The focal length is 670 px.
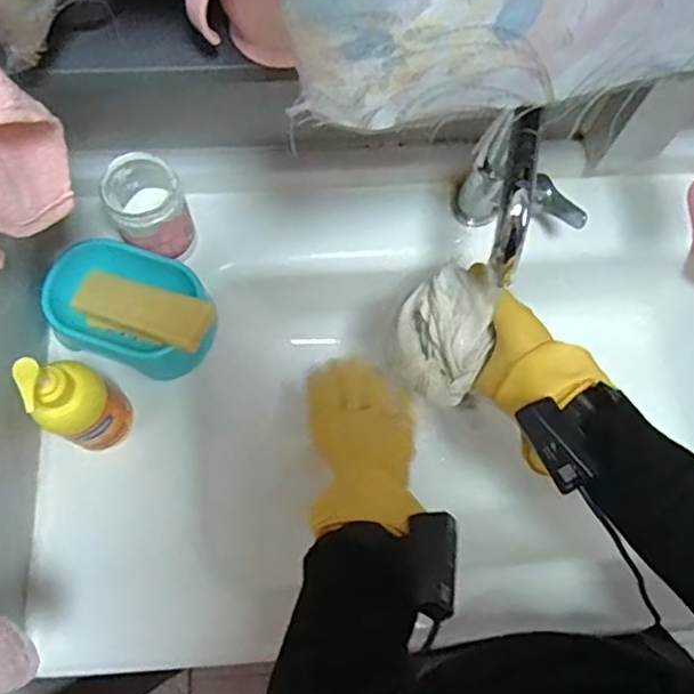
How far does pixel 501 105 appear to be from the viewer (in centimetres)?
36.3

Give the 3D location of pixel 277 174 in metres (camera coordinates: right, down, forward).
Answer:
(-0.078, -0.194, 0.747)

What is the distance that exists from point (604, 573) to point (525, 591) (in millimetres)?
75

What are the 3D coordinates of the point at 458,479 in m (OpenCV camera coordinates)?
(0.131, 0.156, 0.786)

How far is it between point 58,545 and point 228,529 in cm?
16.1

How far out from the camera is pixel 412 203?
2.425ft

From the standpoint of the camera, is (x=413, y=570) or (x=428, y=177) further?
(x=428, y=177)

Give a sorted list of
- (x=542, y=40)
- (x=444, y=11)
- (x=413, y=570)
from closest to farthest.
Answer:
(x=444, y=11) → (x=542, y=40) → (x=413, y=570)

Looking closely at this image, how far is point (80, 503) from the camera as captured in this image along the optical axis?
643 mm

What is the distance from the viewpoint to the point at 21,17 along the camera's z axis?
1.139ft

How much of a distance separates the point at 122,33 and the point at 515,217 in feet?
1.004

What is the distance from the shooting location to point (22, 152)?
403 mm

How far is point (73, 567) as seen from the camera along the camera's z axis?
620mm

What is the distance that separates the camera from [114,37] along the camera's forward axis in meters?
0.438

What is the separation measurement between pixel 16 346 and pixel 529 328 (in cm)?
46.3

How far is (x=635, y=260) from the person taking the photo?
783mm

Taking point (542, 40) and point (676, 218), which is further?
point (676, 218)

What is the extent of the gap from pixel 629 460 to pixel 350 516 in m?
0.211

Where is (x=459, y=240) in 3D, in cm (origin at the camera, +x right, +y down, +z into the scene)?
(12.5, -11.8, 74.1)

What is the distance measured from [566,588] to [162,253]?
50.3 cm

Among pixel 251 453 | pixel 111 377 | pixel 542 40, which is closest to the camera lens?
pixel 542 40

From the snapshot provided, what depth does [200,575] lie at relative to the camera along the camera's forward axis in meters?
0.655

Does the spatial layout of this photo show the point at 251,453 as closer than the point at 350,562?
No
